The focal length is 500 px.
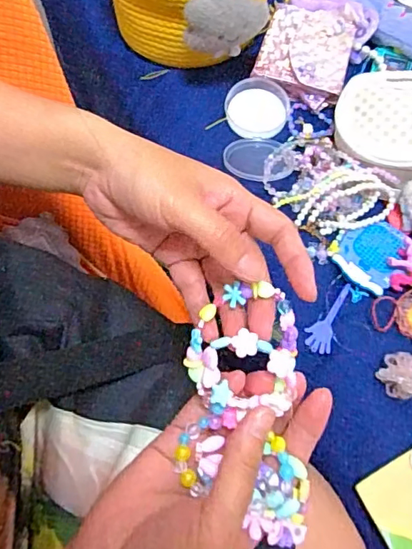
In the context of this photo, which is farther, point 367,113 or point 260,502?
point 367,113

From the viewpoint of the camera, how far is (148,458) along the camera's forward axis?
31.1 cm

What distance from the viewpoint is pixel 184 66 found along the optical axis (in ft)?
2.074

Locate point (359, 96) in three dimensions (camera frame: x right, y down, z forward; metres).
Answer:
(0.182, -0.212, 0.552)

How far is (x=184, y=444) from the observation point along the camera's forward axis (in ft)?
1.001

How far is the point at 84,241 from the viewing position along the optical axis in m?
0.524

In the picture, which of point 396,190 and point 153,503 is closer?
point 153,503

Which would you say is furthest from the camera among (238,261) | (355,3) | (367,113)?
(355,3)

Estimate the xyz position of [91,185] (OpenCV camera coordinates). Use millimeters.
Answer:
(-69, -58, 304)

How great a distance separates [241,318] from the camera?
0.295m

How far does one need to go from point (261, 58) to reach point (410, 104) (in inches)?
7.84

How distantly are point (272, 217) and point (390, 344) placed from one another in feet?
0.922

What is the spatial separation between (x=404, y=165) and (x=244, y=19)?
242 mm

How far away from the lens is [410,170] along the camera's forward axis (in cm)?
53.8

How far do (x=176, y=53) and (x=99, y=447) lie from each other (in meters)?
0.457

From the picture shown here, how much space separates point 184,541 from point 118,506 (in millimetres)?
43

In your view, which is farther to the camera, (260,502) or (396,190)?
(396,190)

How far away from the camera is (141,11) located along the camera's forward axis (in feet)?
1.883

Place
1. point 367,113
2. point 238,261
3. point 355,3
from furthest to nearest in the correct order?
point 355,3 → point 367,113 → point 238,261

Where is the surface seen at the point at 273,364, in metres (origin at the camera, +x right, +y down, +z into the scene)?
(0.036, 0.042, 0.284)

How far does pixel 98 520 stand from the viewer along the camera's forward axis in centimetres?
29.4

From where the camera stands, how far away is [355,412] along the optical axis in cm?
51.4

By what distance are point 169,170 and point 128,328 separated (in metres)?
0.183
